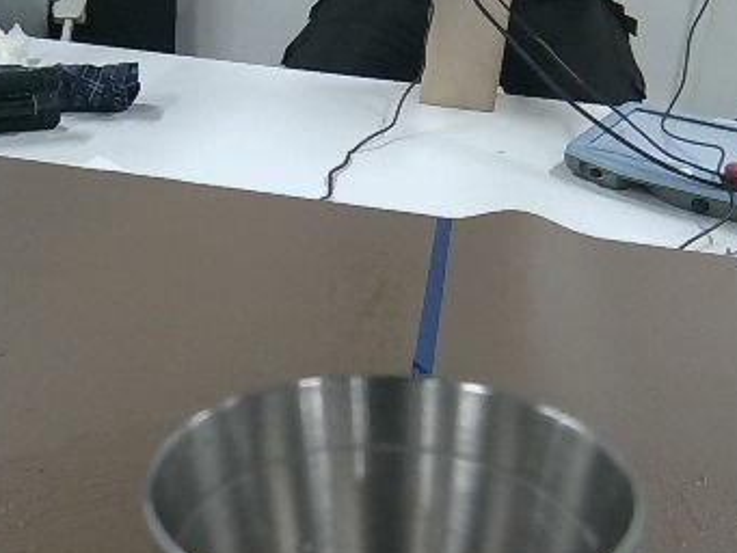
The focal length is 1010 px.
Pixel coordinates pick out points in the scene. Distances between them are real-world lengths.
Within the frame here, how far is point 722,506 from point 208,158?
70.2 centimetres

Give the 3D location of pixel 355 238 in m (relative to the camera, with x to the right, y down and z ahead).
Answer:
(-0.008, -0.024, 0.626)

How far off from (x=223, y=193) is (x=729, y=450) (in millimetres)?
358

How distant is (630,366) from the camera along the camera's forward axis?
20.56 inches

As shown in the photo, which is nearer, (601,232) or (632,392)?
(632,392)

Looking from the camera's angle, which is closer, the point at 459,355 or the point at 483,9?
the point at 459,355

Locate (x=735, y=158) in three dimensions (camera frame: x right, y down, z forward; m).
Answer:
(0.379, -0.123, 1.071)

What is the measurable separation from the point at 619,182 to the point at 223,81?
523mm

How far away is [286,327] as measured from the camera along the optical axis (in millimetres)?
522

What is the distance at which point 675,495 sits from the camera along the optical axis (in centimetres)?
43.2

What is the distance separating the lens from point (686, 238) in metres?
0.94

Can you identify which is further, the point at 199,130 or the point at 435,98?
the point at 435,98

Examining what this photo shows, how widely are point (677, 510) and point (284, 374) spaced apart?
181 millimetres

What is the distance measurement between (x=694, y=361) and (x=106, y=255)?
32.5 centimetres

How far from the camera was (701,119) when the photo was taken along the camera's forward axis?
1.18m

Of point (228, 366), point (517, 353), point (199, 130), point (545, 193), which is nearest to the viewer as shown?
point (228, 366)

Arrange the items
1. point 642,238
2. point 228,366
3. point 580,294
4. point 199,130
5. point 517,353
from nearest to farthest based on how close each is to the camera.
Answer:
point 228,366, point 517,353, point 580,294, point 642,238, point 199,130

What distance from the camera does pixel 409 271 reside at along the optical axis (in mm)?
593

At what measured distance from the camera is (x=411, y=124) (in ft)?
3.89

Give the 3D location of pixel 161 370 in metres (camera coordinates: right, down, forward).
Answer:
(-0.098, 0.045, 0.472)

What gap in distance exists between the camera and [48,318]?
1.653 ft

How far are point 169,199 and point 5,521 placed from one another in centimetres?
31.8

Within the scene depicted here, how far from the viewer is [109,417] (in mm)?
435
